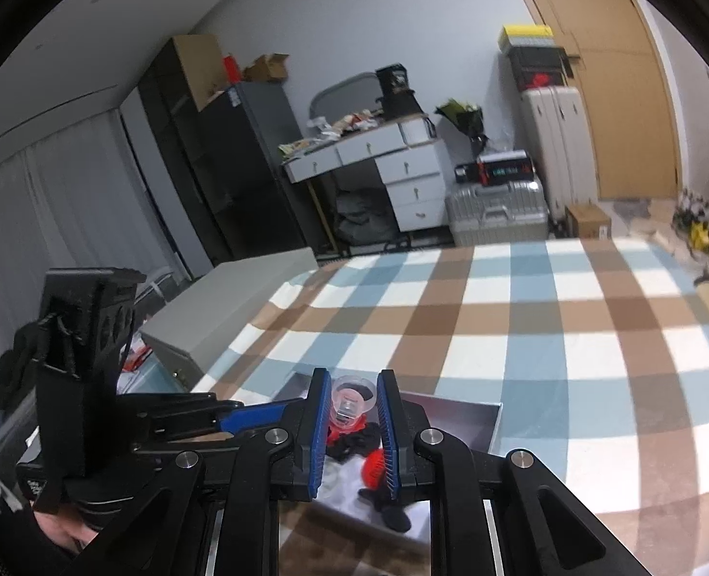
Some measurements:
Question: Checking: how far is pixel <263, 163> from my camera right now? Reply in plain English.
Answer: Approximately 1.82 m.

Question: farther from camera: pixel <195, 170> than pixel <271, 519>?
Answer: yes

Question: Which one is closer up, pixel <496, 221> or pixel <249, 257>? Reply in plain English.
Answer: It's pixel <496, 221>.

